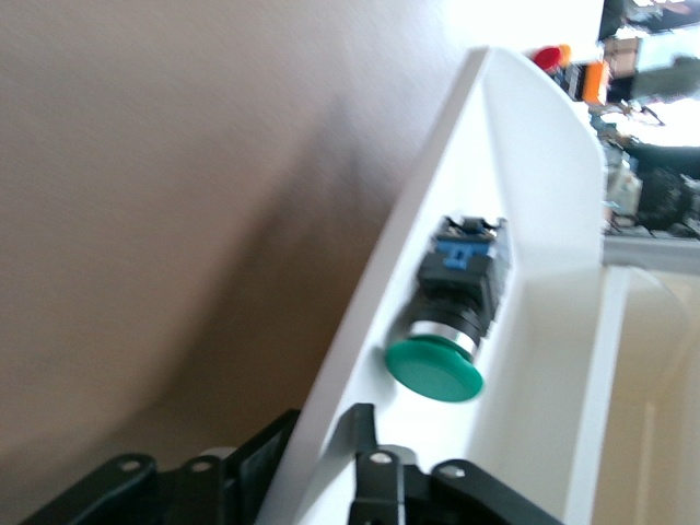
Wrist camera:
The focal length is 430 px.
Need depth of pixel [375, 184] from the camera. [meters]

0.284m

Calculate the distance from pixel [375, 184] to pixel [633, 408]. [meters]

0.413m

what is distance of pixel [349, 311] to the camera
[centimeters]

13.1cm

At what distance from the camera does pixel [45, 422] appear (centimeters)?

13.5cm

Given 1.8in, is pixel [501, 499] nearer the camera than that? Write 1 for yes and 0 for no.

0

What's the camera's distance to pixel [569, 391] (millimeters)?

292mm

